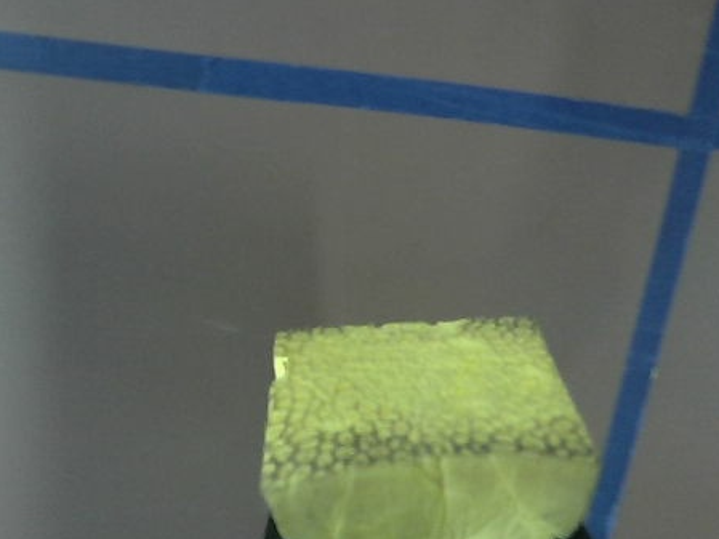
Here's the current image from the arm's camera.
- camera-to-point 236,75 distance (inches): 8.0
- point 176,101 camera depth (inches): 8.0
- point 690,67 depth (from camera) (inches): 8.2
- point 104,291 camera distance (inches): 8.6
